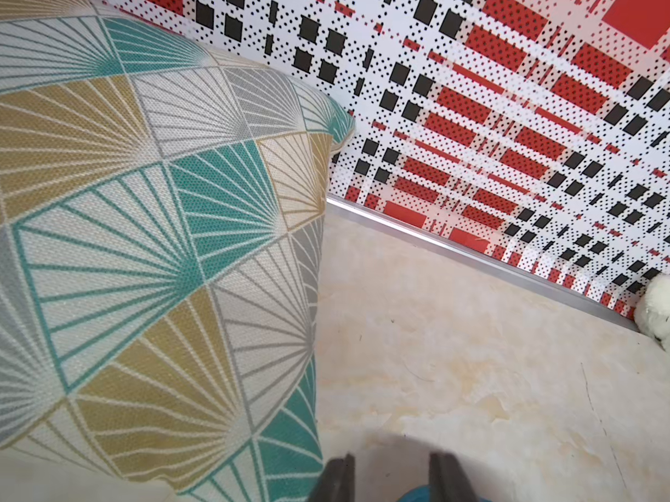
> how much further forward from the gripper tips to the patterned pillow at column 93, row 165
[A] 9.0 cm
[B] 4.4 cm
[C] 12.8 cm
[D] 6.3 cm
[C]
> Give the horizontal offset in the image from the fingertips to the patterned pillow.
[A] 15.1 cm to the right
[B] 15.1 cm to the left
[B]
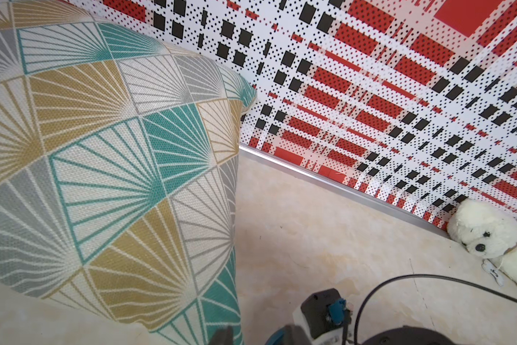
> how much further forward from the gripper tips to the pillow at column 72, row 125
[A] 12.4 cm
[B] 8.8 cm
[A]
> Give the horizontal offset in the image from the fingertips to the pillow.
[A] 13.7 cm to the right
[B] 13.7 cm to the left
[B]
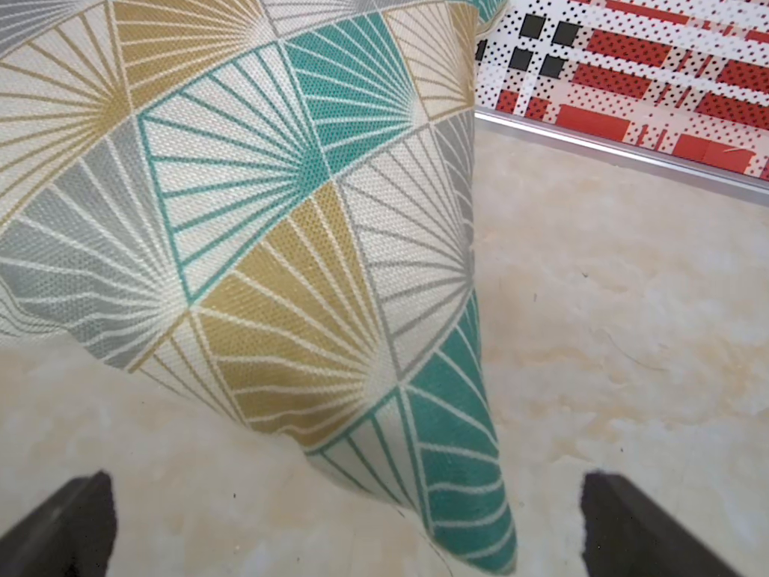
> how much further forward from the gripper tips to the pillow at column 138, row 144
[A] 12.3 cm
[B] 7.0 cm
[A]
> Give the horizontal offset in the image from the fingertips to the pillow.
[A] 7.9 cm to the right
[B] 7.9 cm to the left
[B]
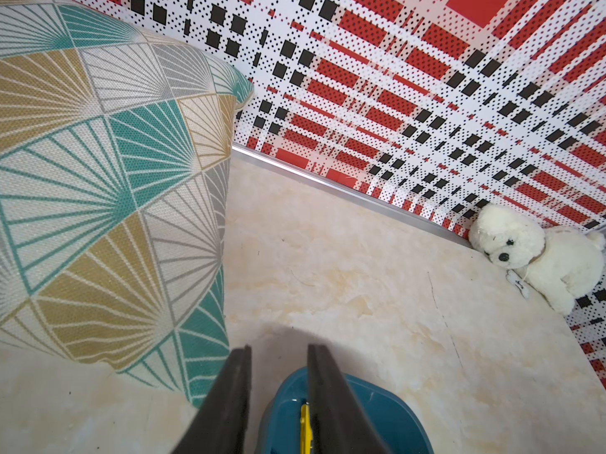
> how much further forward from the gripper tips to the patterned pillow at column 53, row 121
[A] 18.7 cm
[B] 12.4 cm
[B]
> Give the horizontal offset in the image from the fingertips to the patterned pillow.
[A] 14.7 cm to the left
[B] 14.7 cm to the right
[A]
